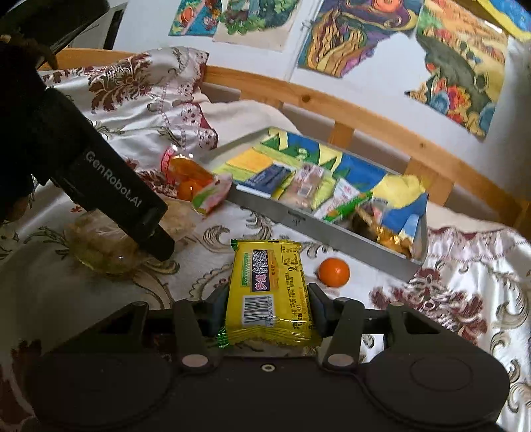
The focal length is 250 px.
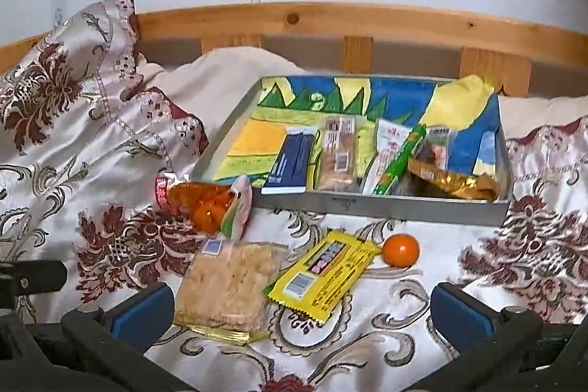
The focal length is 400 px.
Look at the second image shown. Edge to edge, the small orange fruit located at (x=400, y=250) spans 0.034 meters.
